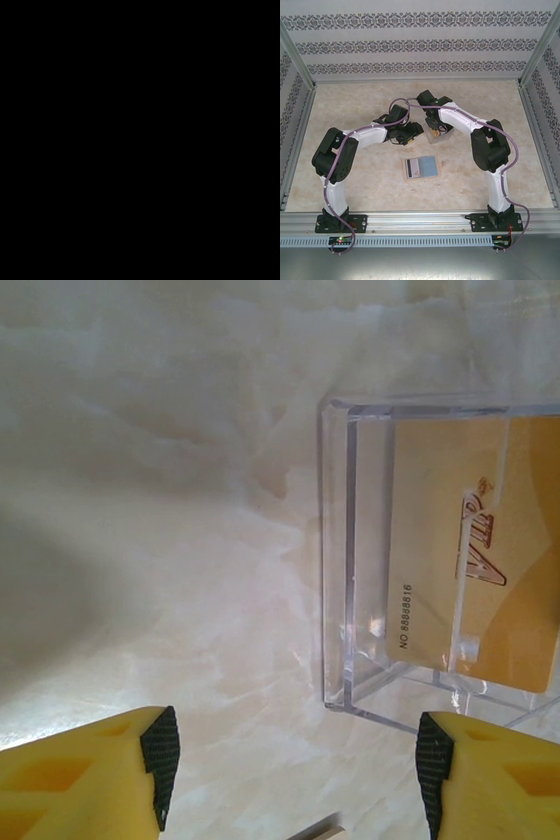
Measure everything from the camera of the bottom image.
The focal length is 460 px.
[request] Where is the orange card at <501, 538> vertically relative to where my hand is pointing, in the wrist camera image?
[reply] Moving 1.8 cm up aligns it.
[request] After going 10 cm forward, am I still short of the orange card at <501, 538>?
[reply] no
